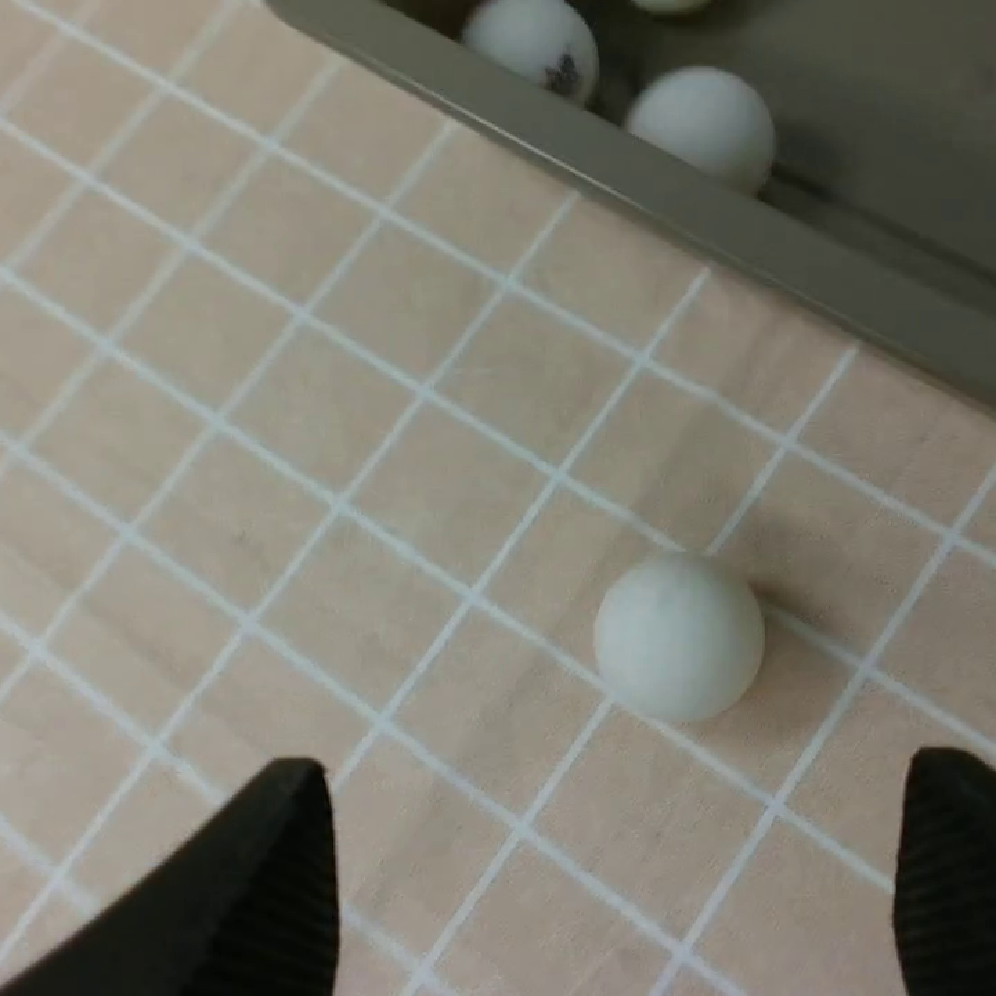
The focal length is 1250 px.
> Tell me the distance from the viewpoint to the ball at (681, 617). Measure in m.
0.281
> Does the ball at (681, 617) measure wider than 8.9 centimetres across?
No
